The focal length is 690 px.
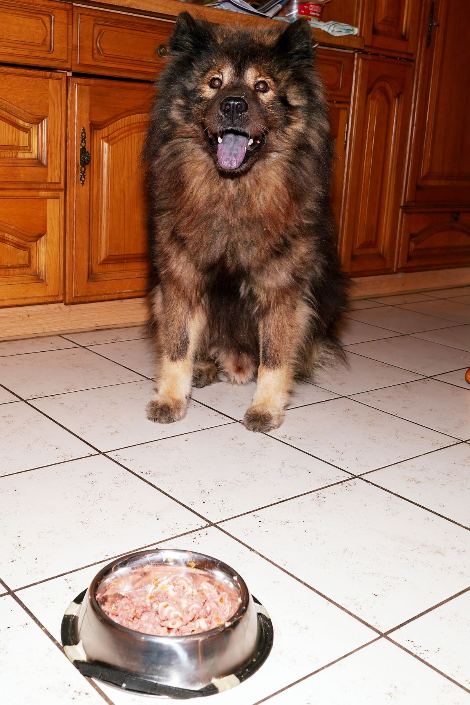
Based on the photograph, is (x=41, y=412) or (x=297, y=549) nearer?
(x=297, y=549)

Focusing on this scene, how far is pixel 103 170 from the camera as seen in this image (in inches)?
118

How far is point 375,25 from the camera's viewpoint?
3.73 metres

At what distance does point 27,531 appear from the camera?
1521 millimetres

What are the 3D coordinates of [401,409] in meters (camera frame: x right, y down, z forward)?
(0.59, 0.20, 2.44)

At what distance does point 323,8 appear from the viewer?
3895mm

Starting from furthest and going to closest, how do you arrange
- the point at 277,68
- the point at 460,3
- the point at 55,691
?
the point at 460,3 → the point at 277,68 → the point at 55,691

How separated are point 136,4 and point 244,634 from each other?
256 cm

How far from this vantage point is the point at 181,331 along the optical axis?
2.29 m

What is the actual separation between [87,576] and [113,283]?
76.9 inches

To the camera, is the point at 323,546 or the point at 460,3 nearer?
the point at 323,546

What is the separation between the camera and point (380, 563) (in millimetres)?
1478

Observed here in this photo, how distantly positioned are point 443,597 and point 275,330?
1.08 meters

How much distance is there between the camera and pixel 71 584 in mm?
1344

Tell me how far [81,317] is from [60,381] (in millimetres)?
700

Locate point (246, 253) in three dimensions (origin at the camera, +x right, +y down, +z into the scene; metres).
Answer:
(0.04, -0.31, 2.15)

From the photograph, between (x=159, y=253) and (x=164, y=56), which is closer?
(x=159, y=253)

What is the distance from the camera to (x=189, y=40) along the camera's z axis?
2.04 m

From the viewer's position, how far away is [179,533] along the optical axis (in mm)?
1548

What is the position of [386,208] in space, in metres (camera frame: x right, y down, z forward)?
(0.89, -0.85, 4.06)

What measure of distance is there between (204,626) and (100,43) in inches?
96.1

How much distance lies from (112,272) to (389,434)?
5.03ft

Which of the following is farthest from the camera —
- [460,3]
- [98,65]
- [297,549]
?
[460,3]
